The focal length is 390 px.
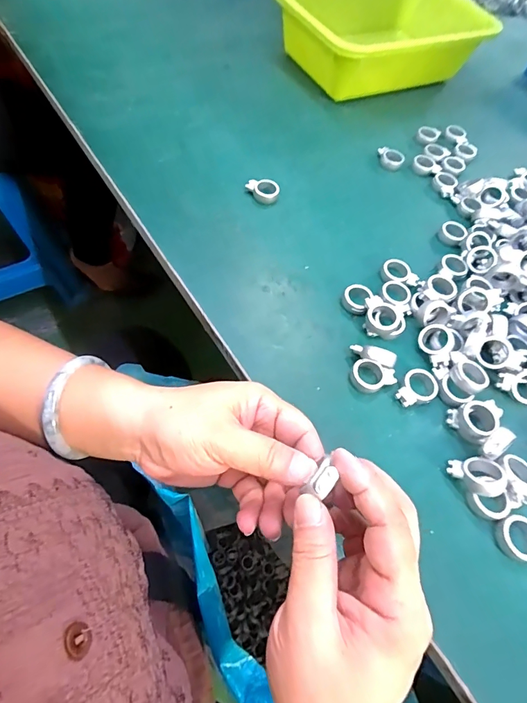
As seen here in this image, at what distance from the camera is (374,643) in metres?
0.170

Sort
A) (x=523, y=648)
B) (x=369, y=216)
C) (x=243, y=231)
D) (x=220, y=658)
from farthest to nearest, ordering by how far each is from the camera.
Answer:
(x=369, y=216) → (x=243, y=231) → (x=220, y=658) → (x=523, y=648)

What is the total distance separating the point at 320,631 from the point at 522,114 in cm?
69.4

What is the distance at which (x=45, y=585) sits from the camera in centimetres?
17.6

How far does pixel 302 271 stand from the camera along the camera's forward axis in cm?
35.3

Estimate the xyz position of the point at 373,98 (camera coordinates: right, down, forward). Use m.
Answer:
(0.149, -0.345, 0.511)

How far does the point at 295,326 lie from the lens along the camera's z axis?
330 millimetres

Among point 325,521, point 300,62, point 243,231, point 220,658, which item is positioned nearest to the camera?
point 325,521

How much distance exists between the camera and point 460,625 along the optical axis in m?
0.246

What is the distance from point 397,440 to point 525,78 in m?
0.657

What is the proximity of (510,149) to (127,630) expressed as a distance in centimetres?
63.3

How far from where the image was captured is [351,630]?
177mm

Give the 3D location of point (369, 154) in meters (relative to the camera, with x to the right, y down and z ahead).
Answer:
(0.125, -0.236, 0.452)

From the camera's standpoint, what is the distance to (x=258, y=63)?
55.0 centimetres

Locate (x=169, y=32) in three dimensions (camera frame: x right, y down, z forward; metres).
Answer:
(-0.134, -0.456, 0.522)

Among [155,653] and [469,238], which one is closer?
[155,653]

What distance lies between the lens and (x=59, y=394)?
0.243 metres

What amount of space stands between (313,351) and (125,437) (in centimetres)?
15.8

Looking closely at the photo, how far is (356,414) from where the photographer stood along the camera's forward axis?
0.299 meters

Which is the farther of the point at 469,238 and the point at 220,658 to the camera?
the point at 469,238

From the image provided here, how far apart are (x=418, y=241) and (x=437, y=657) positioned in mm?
330

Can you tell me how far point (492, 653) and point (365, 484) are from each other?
0.146 m
